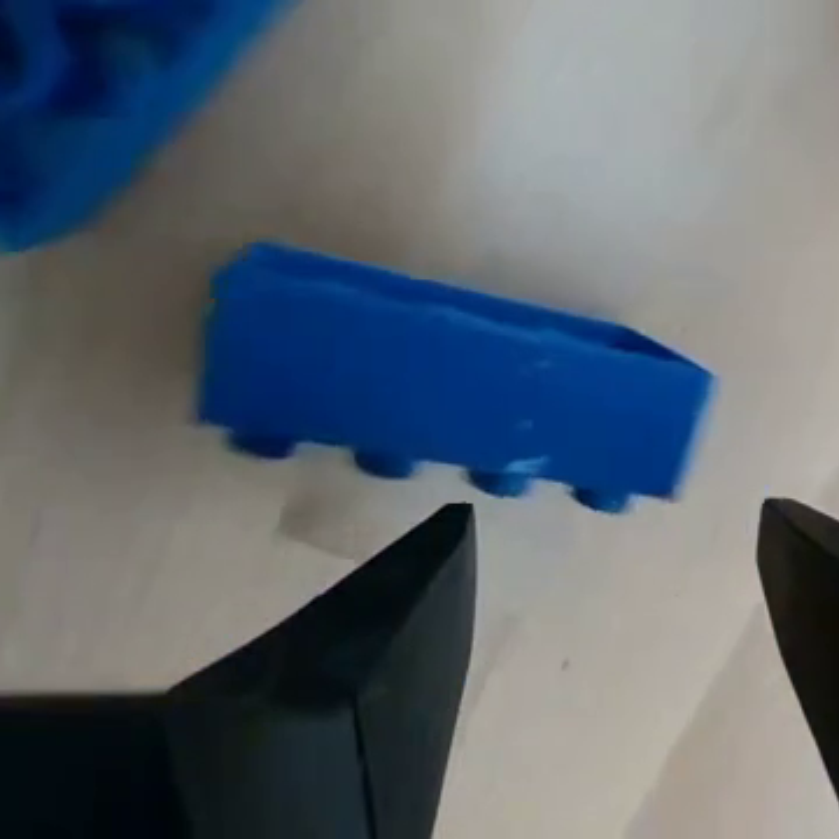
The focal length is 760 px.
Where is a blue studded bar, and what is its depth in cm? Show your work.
Position in the image: (450, 385)
Endpoints: (203, 336), (693, 441)
Span in pixels = √((693 - 203)² + (441 - 336)²) = 501 px
True span ≈ 6.2 cm
Depth = focal length · true span / span in pixels = 760 · 6.2 / 501 = 9.4 cm
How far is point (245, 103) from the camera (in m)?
0.107
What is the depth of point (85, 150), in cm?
8.6
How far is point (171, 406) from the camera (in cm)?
11.7
